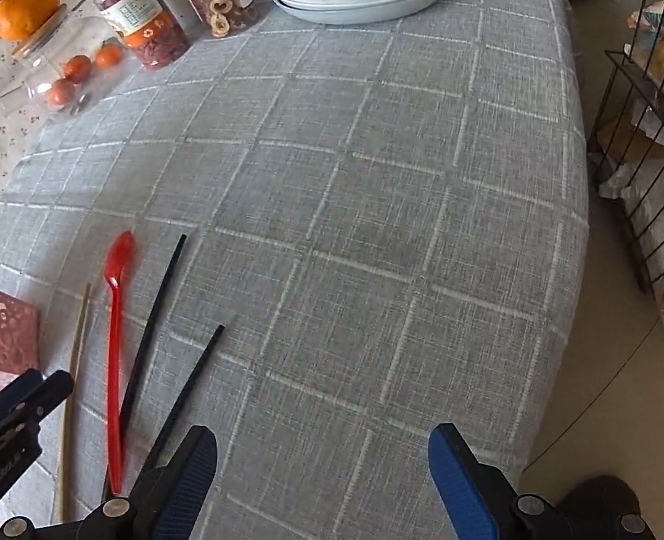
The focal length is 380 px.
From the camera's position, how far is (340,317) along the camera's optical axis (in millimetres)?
199

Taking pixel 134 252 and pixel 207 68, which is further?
pixel 207 68

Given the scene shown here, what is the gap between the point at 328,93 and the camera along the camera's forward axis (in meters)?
0.263

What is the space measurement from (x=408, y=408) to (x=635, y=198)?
39.9 centimetres

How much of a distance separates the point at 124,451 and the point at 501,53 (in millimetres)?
398

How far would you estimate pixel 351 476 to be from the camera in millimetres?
167

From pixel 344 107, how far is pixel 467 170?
0.320ft

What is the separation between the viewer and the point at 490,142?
22.0 cm

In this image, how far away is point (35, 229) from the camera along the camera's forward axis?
0.297 meters

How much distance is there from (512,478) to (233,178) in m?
0.249

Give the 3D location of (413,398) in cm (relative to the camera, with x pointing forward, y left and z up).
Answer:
(17.5, -4.0, -6.2)

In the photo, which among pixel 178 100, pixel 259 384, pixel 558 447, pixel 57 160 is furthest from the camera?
pixel 558 447

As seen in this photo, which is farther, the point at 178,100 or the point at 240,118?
the point at 178,100

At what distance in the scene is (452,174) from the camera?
217 millimetres

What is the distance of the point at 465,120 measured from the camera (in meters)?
0.230

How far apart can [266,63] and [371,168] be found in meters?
0.157

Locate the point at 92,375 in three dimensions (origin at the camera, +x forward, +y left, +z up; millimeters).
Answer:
(222, 170, -68)

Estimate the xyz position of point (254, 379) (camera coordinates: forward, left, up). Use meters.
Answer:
(0.196, 0.042, -0.059)

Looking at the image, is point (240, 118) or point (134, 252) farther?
point (240, 118)

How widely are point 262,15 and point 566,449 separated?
593 millimetres

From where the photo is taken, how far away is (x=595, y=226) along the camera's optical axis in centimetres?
43.2

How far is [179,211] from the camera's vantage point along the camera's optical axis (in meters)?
0.252

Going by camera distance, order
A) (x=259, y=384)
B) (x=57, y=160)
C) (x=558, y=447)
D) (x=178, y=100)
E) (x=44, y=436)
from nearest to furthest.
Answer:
(x=259, y=384) → (x=44, y=436) → (x=178, y=100) → (x=57, y=160) → (x=558, y=447)
